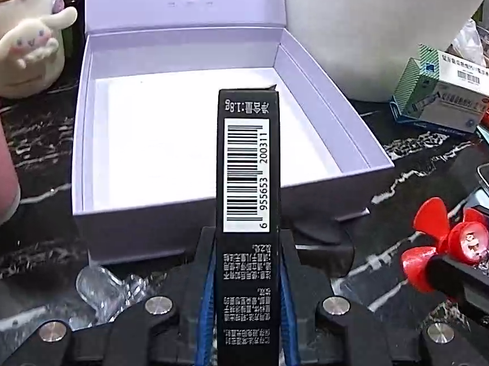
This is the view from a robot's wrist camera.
How big is the white barcode label at (246,138) along its longest side? Report lengths in centimeters. Roughly is fine. Digits only.
3
